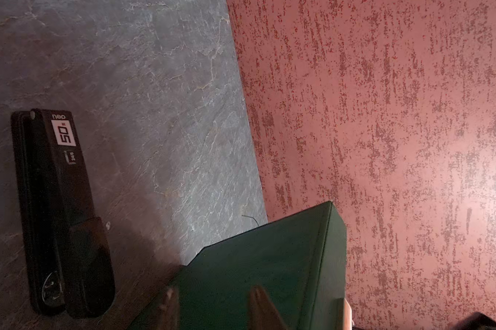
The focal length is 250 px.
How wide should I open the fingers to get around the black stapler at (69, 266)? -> 56 millimeters
